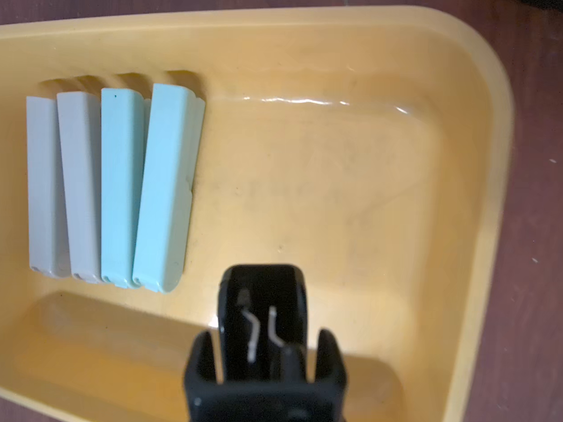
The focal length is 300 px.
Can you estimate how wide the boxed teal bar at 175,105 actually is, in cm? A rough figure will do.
3 centimetres.

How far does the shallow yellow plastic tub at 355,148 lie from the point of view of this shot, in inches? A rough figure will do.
8 inches.

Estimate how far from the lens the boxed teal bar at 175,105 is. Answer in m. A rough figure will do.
0.20 metres.

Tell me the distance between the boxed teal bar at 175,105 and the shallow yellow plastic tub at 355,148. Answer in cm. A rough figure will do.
12 centimetres.

